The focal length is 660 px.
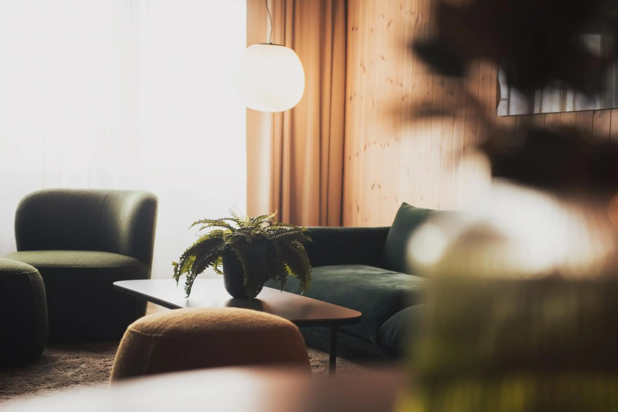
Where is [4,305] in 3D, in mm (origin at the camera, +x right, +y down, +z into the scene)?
(-1312, 429, 2844)

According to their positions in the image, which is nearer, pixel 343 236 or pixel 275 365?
pixel 275 365

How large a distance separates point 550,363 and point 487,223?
66 mm

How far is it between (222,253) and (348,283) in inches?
28.0

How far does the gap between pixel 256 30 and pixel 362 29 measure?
79cm

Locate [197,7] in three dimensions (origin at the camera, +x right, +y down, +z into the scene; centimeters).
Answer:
(-81, -144, 480)

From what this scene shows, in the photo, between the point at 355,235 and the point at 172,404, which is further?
the point at 355,235

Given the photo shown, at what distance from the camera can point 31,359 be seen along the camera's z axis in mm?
2893

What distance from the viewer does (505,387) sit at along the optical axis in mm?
292

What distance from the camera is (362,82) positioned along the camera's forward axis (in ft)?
16.1

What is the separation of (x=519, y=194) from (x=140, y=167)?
182 inches

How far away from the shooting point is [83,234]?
3955mm

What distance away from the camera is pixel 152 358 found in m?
1.35

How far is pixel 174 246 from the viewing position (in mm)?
4781

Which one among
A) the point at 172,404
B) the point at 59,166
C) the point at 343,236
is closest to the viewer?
the point at 172,404

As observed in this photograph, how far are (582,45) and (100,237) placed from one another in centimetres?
396

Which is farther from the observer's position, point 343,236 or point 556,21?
point 343,236

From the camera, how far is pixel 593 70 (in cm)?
25

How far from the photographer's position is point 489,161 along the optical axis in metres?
0.27

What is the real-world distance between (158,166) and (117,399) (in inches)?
169

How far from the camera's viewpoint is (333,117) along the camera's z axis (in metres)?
5.14

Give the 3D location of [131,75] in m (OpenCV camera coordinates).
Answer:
(-1.25, -0.92, 4.64)

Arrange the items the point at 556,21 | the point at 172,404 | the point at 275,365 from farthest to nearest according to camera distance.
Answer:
the point at 275,365 > the point at 172,404 > the point at 556,21
